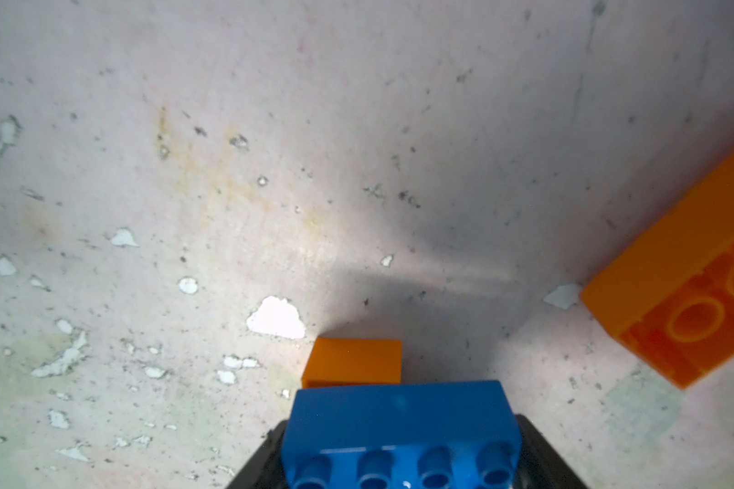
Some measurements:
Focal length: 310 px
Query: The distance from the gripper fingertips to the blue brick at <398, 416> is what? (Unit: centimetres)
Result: 1.5 centimetres
